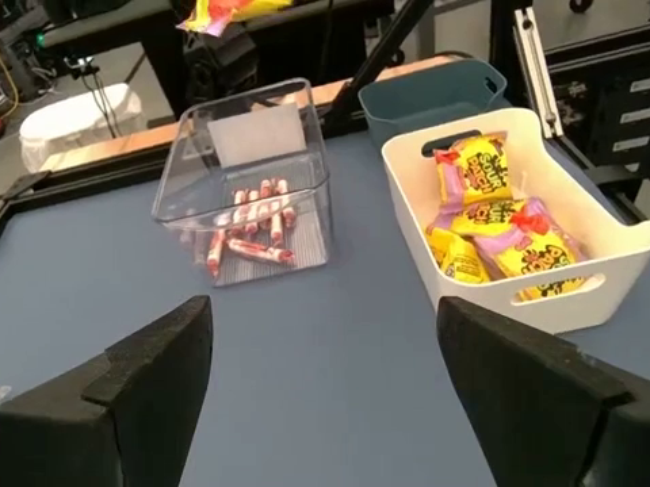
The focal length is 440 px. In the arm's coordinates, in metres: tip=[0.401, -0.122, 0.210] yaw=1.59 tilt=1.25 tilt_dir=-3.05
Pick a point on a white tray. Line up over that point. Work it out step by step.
White tray: pixel (642, 236)
Going straight down, the gripper lands: below the image
Gap right in the image ≈ 0.191 m
Gap up in the image ≈ 0.143 m
Image right, in the arm's axes = (cos(yaw), sin(yaw)) = (cos(1.59), sin(1.59)) = (-0.019, 1.000)
Image up, in the arm's axes = (-sin(yaw), cos(yaw)) = (-1.000, -0.019)
Move = gap right × image right + gap up × image up = 0.191 × (-0.019, 1.000) + 0.143 × (-1.000, -0.019) = (-0.147, 0.188) m
New position = tip + move = (0.401, -0.122) + (-0.147, 0.188) = (0.254, 0.066) m
Length of the move = √((-0.147)² + 0.188²) = 0.239 m
Lined up before moving (within 0.02 m)? 0.239 ≥ 0.02, so no
